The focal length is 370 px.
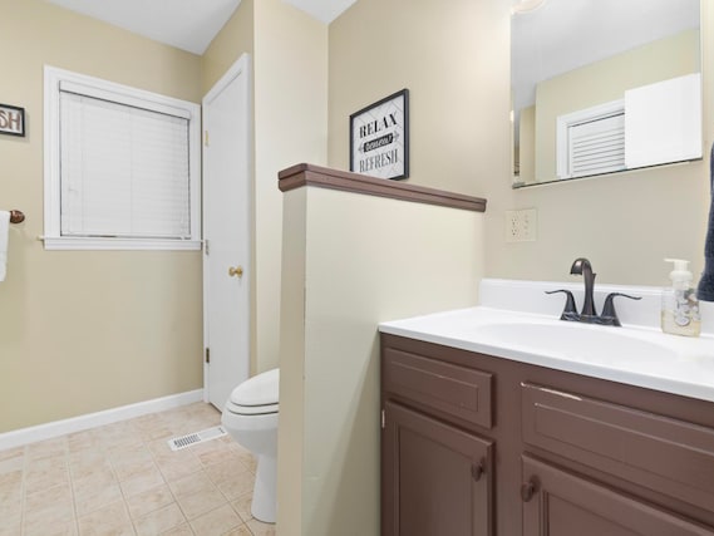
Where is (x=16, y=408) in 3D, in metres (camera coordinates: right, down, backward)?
(-1.86, 0.77, -2.11)

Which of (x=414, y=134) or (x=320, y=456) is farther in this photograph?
(x=414, y=134)

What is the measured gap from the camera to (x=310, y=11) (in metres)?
2.21

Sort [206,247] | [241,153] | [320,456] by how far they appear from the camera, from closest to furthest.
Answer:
[320,456] → [241,153] → [206,247]

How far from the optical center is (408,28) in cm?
180

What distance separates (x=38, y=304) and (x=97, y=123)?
112cm

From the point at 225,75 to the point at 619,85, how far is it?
6.83 ft

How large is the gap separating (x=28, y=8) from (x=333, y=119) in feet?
5.76

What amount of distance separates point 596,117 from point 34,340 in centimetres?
290

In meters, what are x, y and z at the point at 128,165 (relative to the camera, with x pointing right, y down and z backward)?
(-1.45, -0.66, -2.43)

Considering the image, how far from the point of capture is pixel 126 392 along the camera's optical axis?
7.99ft

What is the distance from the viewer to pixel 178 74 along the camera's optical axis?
2.61 m

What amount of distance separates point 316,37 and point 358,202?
1729 millimetres

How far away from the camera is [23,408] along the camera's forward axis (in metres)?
2.12

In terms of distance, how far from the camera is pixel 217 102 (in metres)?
2.46

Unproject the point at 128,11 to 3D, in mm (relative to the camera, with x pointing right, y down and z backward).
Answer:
(-1331, -1498, -2227)

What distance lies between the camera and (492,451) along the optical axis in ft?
2.84

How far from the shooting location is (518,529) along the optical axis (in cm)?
82

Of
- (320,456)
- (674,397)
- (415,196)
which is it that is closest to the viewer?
(674,397)

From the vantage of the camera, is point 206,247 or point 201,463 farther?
point 206,247

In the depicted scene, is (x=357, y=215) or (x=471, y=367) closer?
(x=471, y=367)

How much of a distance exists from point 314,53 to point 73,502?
2555 millimetres

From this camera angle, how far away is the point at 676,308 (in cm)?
97
